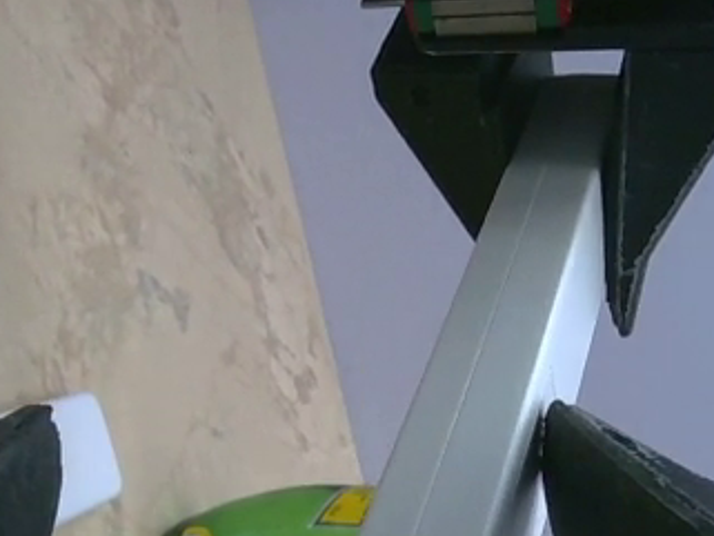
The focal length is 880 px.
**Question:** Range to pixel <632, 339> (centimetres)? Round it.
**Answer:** 69 centimetres

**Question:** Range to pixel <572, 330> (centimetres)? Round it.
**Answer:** 16 centimetres

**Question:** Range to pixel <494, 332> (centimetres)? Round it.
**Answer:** 15 centimetres

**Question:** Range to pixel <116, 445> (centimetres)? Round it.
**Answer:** 44 centimetres

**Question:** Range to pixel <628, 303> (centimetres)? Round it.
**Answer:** 20 centimetres

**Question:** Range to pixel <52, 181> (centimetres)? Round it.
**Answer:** 47 centimetres

